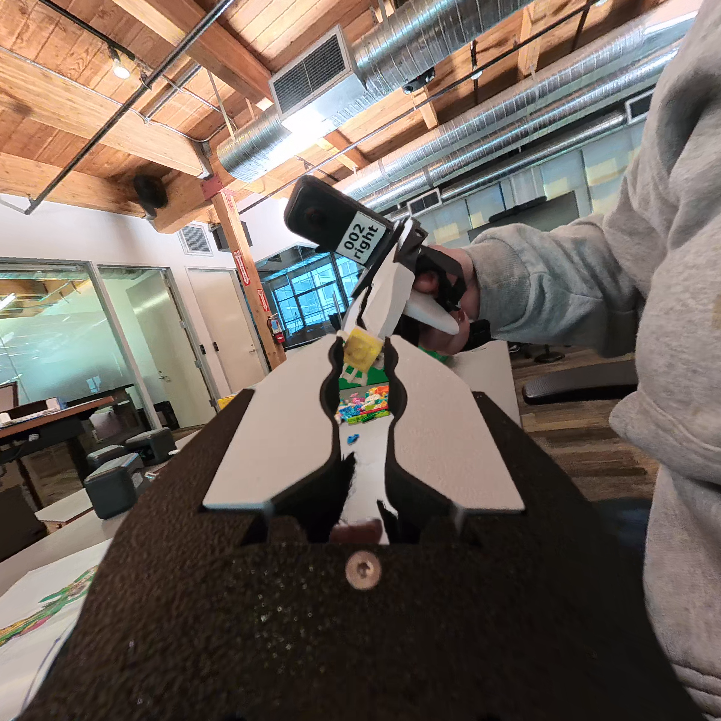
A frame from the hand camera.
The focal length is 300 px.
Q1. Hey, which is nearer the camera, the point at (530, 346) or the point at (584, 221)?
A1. point at (584, 221)

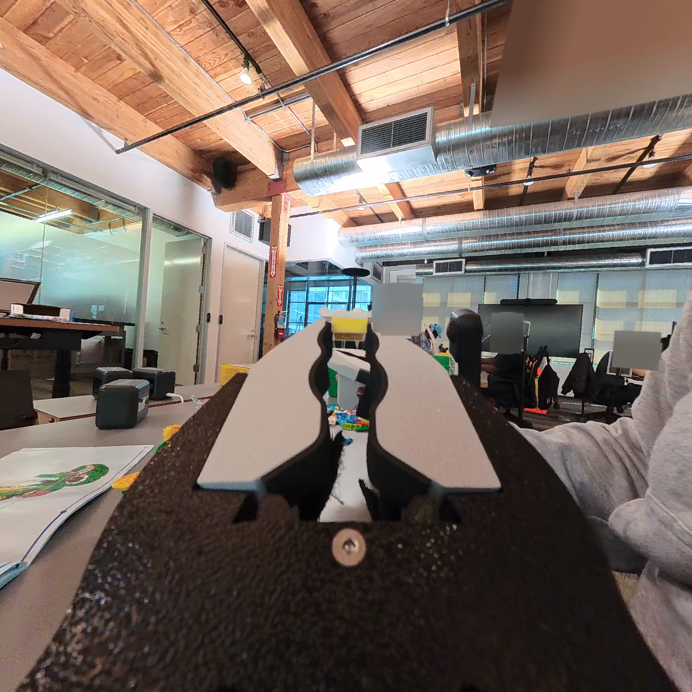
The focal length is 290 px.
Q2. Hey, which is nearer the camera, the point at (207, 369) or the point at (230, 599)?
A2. point at (230, 599)

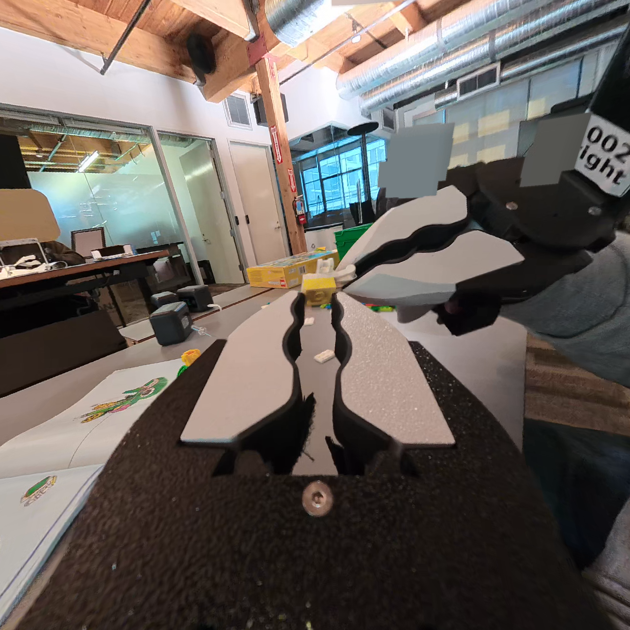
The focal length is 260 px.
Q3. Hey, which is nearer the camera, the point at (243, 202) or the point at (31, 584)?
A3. point at (31, 584)

